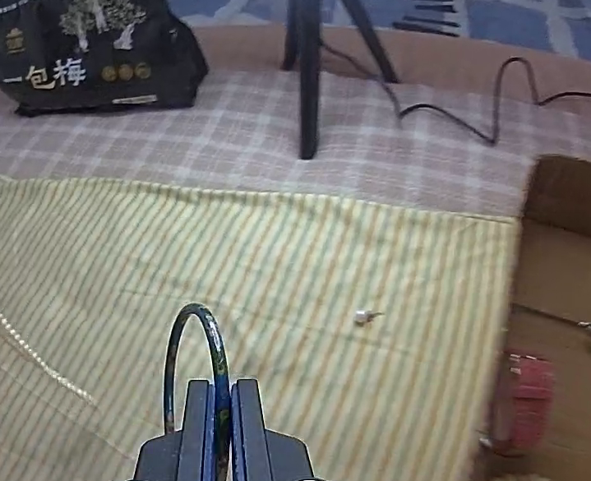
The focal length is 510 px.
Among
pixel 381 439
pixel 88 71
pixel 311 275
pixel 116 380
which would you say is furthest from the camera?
pixel 88 71

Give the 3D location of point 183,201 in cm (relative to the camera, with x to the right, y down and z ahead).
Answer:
(-9.0, -3.2, 40.5)

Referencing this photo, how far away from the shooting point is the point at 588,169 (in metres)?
0.305

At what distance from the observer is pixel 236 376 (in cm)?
30.9

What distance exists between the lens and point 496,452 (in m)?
0.241

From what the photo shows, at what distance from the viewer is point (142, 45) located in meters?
0.439

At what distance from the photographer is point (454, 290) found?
12.95 inches

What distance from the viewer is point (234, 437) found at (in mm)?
96

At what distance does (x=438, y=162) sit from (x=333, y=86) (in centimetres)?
13.6

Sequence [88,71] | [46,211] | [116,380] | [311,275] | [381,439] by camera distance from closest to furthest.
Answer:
[381,439] < [116,380] < [311,275] < [46,211] < [88,71]

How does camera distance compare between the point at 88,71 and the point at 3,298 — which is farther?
the point at 88,71

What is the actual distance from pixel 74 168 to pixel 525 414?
426 mm

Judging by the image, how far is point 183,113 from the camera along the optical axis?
47.9cm

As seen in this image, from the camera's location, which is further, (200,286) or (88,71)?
(88,71)

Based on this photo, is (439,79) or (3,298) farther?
(439,79)

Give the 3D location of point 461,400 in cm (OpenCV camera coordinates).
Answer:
(10.2, 9.4, 28.3)

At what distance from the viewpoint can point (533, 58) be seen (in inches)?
19.06

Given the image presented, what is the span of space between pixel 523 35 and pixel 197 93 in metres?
0.398

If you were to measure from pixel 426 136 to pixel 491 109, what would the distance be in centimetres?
7.9

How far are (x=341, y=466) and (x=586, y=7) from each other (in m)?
0.693

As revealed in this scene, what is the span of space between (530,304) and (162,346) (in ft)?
0.817

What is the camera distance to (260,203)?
0.390 m

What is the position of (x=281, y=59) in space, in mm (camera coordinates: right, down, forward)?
(-11, -194, 520)
